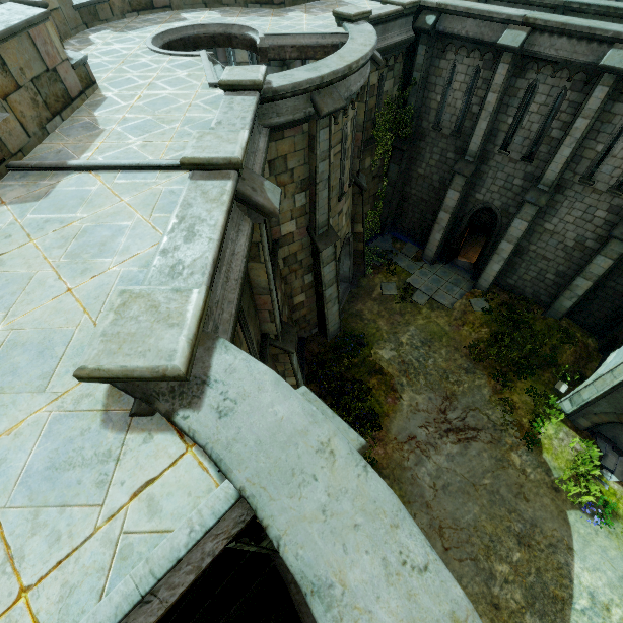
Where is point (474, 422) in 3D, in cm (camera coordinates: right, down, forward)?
(642, 437, 1275)

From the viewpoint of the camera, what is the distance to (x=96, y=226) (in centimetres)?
442

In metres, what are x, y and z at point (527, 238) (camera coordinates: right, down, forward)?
(9.78, -3.30, 14.54)

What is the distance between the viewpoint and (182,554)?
85.3 inches

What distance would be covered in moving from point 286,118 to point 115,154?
4052 millimetres

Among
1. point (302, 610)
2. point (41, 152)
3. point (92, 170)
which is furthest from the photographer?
point (41, 152)

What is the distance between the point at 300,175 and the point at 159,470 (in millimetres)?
8752

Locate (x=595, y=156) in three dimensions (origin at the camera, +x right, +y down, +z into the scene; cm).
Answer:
(1014, -553, 1139)

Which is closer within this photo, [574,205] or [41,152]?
[41,152]

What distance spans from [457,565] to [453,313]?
33.2 ft

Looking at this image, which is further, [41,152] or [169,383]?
[41,152]

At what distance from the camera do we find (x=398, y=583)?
6.64 feet

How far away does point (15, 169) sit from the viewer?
530cm

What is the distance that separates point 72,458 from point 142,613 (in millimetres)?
1238

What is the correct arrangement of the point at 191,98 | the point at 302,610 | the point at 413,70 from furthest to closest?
the point at 413,70
the point at 191,98
the point at 302,610

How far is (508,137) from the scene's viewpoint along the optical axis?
42.6 feet

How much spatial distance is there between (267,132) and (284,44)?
181 inches

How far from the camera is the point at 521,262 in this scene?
15.3 metres

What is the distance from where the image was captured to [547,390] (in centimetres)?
1313

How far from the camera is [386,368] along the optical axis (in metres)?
14.3

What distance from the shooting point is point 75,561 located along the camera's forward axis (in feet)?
7.33

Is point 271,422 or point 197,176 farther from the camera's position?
point 197,176

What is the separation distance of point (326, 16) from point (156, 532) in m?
15.3
